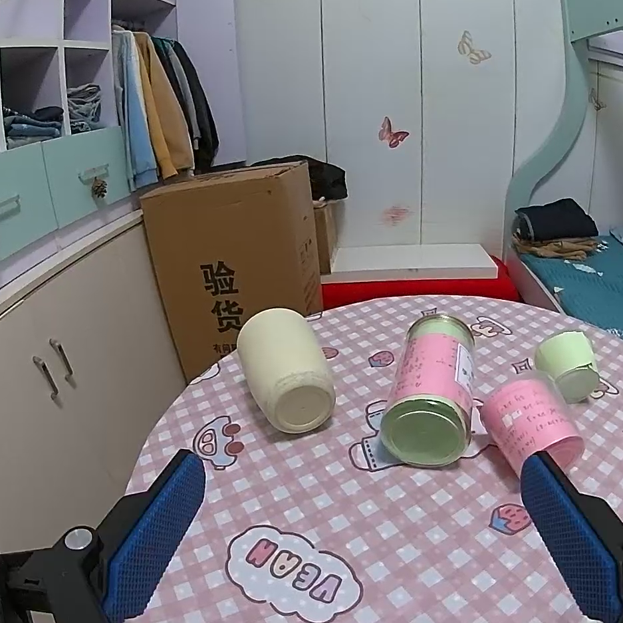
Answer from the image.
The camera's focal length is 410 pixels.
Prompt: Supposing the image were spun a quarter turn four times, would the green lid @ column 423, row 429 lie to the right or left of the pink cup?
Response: Left

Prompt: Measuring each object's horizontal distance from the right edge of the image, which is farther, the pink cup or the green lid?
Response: The green lid

